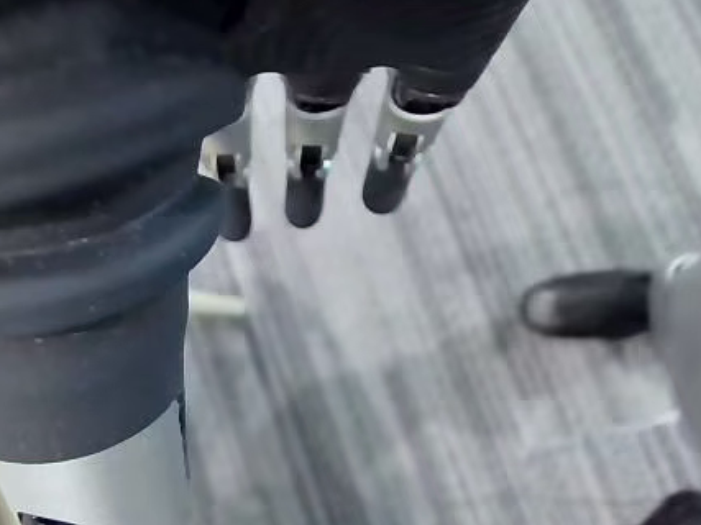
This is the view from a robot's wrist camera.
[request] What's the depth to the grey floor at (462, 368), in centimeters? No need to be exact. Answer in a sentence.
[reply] The camera sees the grey floor at (462, 368) at a depth of 62 centimeters.
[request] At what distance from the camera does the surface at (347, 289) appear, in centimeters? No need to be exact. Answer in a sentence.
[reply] Measured from the camera, the surface at (347, 289) is 65 centimeters away.
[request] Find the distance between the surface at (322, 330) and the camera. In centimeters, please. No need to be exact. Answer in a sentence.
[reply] From the viewpoint of this photo, the surface at (322, 330) is 65 centimeters away.
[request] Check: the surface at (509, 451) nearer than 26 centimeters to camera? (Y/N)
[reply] N
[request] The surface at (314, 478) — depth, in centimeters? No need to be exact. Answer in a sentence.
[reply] The distance from the camera to the surface at (314, 478) is 63 centimeters.
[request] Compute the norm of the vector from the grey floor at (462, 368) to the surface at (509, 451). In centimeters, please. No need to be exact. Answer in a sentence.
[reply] The distance separating the grey floor at (462, 368) and the surface at (509, 451) is roughly 11 centimeters.
